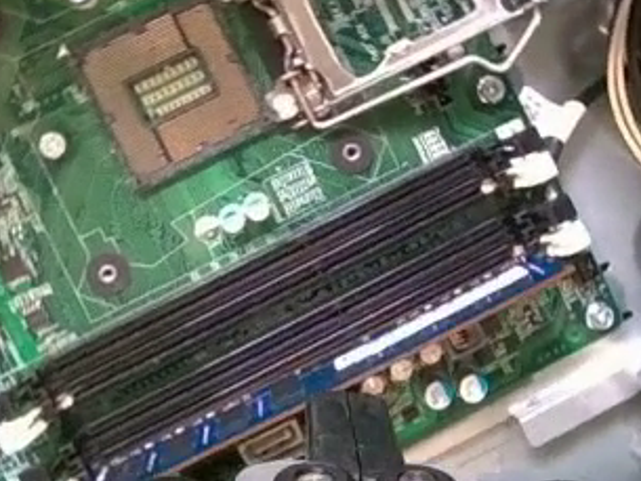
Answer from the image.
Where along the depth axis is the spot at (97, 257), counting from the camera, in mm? 225
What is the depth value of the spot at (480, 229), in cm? 23.1
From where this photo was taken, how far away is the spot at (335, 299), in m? 0.229
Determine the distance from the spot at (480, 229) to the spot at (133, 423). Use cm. 10.8
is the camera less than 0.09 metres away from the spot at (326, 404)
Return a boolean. False
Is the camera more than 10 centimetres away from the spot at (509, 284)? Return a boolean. True
